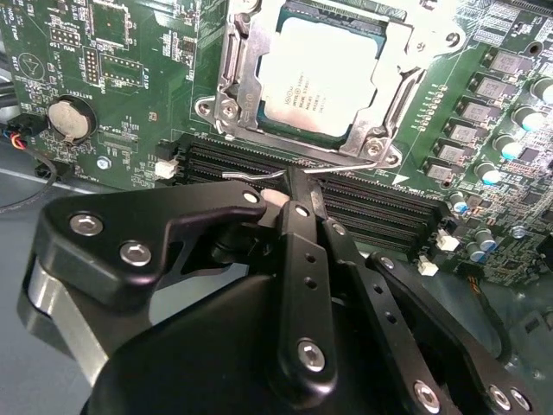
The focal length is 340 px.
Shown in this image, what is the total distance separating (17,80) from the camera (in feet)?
0.550

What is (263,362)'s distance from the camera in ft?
0.216

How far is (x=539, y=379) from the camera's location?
0.158 m

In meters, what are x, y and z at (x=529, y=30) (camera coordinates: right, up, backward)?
(0.098, 0.068, -0.131)

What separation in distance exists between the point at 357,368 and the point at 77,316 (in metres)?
0.058

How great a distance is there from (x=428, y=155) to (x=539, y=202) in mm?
67

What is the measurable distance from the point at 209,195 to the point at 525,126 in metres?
0.138

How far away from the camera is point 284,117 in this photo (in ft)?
0.509

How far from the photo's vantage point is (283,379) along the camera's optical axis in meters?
0.060

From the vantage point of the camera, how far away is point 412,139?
0.534 ft

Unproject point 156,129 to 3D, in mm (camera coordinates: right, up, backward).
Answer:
(-61, 39, -175)

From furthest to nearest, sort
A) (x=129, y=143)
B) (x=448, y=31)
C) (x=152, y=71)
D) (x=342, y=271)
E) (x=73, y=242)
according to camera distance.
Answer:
(x=129, y=143) → (x=152, y=71) → (x=448, y=31) → (x=342, y=271) → (x=73, y=242)

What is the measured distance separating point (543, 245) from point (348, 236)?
13.9 cm

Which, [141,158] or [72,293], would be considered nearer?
[72,293]

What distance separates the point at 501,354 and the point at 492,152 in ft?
0.328

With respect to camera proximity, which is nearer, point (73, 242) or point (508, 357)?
point (73, 242)

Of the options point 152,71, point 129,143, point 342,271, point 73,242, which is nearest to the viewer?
point 73,242

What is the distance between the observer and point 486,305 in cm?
18.6

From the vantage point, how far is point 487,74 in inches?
5.56

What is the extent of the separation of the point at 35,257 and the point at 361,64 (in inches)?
5.08

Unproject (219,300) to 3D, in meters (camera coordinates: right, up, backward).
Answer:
(-0.012, -0.021, -0.076)

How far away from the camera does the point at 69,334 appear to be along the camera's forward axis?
0.216ft
